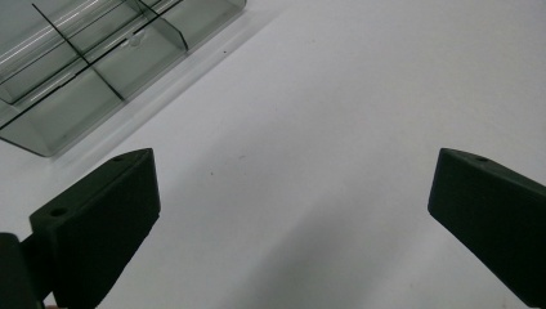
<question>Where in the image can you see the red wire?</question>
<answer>Red wire not visible.</answer>
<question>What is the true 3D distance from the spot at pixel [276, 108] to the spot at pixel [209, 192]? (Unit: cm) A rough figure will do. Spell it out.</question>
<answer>Seven centimetres.</answer>
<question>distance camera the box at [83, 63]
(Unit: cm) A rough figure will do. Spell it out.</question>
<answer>Twenty-one centimetres.</answer>
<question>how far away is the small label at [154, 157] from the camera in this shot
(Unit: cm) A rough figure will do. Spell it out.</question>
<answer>Not in the image.</answer>
